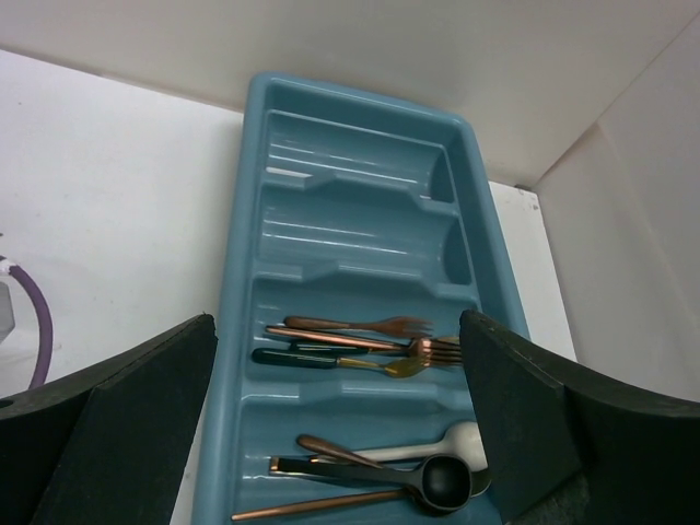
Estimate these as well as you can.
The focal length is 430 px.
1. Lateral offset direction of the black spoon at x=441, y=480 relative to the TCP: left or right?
right
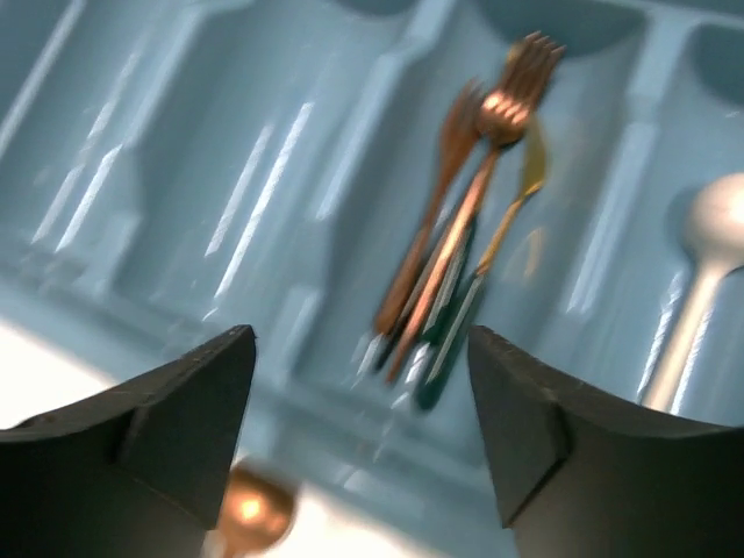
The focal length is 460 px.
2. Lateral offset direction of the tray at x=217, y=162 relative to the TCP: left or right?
left
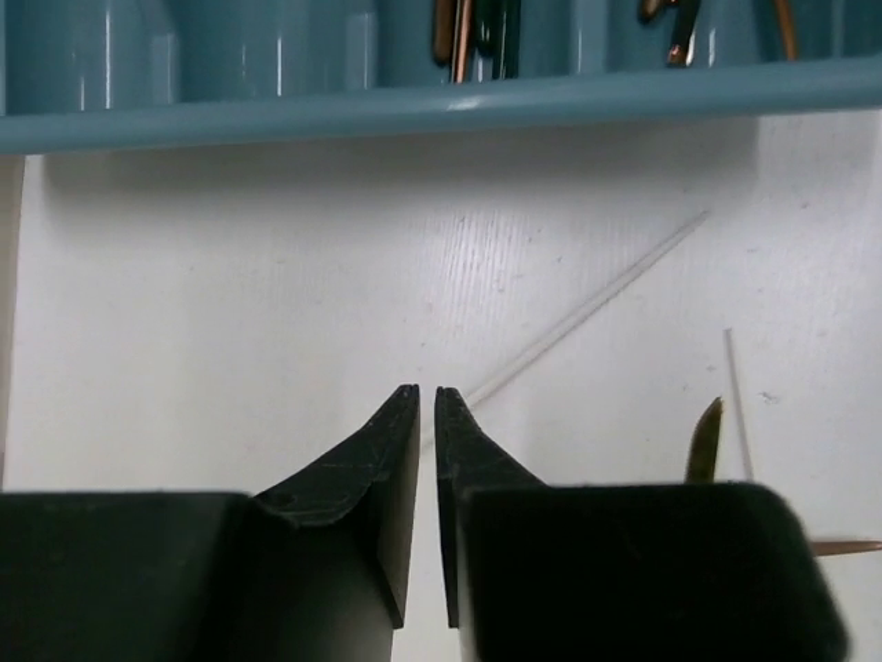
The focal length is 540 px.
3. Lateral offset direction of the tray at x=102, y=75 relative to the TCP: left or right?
left
